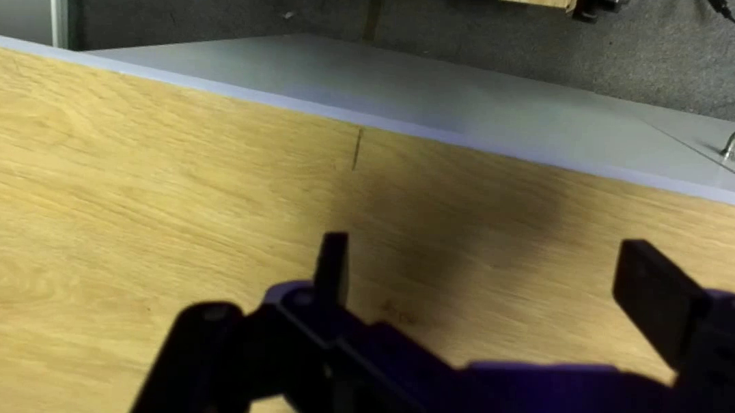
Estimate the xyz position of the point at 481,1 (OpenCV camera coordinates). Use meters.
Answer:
(0.269, -0.486, 1.181)

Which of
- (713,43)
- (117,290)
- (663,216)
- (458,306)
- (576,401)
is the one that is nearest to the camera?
(576,401)

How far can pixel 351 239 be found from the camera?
32.0cm

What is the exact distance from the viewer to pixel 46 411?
1.406ft

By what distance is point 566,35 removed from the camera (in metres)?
1.171

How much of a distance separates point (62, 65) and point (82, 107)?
27 millimetres

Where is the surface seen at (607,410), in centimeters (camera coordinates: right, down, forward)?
(4.1, 3.5, 8.5)

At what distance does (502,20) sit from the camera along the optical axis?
1186 mm

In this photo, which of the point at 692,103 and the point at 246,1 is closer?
the point at 692,103

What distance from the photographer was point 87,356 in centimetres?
39.8

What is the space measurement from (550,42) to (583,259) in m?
1.027

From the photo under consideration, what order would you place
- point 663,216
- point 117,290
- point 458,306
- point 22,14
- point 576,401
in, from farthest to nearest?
point 22,14, point 117,290, point 458,306, point 663,216, point 576,401

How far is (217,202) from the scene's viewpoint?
1.080ft

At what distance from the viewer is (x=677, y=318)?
12.5 centimetres

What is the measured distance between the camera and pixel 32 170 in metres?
0.347

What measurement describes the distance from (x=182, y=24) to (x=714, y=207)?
1351 mm

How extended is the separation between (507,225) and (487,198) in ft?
0.069

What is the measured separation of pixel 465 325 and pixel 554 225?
8.8cm

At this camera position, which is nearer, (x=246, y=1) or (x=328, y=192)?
(x=328, y=192)

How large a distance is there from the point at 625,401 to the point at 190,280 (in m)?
0.318

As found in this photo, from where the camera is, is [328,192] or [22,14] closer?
[328,192]

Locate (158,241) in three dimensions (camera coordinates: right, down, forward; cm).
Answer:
(-14.3, 2.4, 34.8)

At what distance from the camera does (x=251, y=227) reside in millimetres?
331
